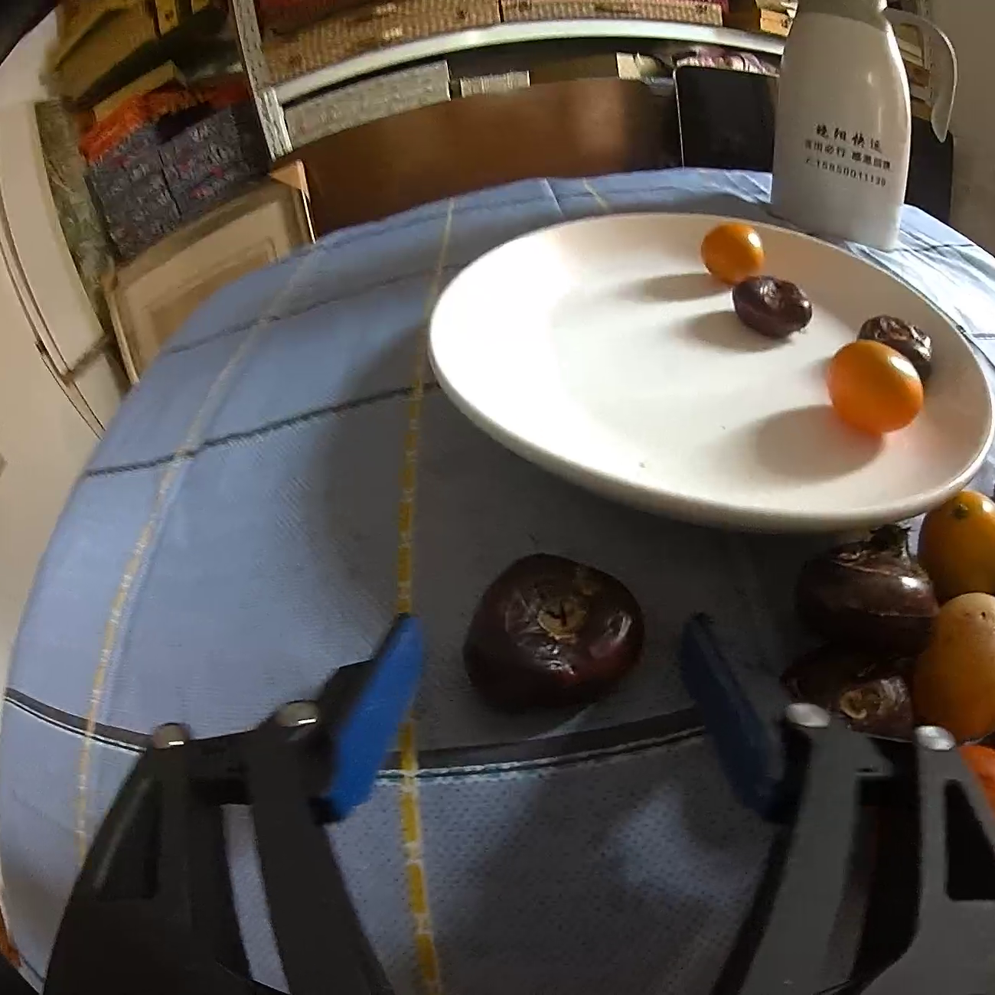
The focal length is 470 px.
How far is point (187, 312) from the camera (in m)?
0.833
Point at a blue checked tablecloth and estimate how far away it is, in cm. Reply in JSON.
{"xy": [252, 536], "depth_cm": 16.7}
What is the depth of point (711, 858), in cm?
8.5
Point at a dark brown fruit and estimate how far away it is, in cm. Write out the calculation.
Pixel: (554, 641)
Edge pixels: (473, 612), (630, 668)
Size in pixels = √((630 - 473)² + (668 - 612)²) = 167 px
Real size ≈ 4.1 cm
Distance = focal length × real size / size in pixels = 470 × 4.1 / 167 = 11.5 cm
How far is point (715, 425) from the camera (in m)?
0.167
